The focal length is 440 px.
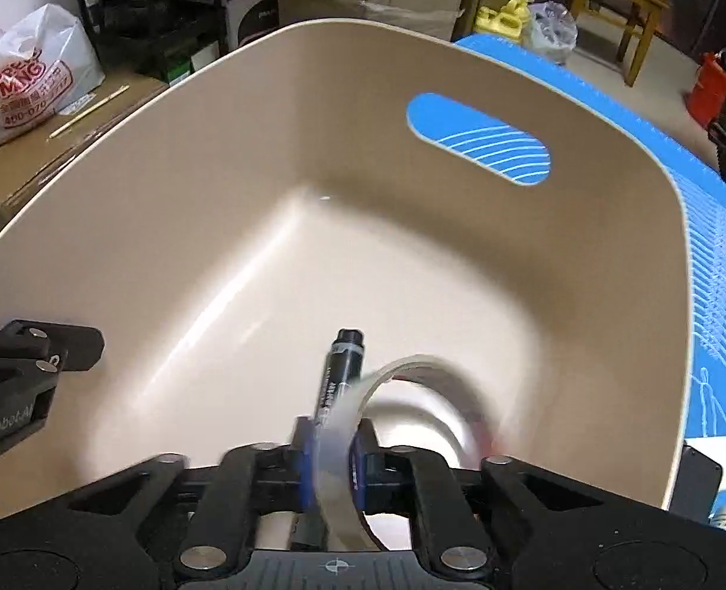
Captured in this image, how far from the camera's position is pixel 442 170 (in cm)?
24.3

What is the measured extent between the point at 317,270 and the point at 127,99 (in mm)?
738

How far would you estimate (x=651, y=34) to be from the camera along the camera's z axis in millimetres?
1276

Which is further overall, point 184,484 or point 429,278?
point 429,278

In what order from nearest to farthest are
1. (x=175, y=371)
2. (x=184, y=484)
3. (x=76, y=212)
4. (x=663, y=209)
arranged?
1. (x=184, y=484)
2. (x=76, y=212)
3. (x=663, y=209)
4. (x=175, y=371)

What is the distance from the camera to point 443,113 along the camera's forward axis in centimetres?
35.8

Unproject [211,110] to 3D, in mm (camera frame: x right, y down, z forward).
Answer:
(-65, -82, 174)

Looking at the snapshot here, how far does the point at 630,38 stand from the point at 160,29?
1.97 meters

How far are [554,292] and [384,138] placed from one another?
0.431 feet

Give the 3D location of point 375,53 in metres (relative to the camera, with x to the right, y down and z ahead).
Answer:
(0.008, -0.126, 0.206)

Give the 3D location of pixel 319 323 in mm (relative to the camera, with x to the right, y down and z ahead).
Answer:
(-23, 15, 235)

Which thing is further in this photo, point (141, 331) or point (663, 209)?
point (141, 331)

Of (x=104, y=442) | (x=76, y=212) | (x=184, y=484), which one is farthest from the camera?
(x=104, y=442)

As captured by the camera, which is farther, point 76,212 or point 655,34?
point 655,34

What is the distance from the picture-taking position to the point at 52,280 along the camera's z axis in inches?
5.24

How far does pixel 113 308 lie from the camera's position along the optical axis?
0.17 metres

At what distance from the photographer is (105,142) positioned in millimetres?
132

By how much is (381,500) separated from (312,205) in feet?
0.70

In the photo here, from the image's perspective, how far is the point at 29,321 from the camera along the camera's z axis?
0.12m

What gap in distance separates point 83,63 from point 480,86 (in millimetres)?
887

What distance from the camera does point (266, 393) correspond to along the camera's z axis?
0.689 feet

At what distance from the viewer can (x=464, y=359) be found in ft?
0.76

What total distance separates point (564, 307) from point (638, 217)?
74mm
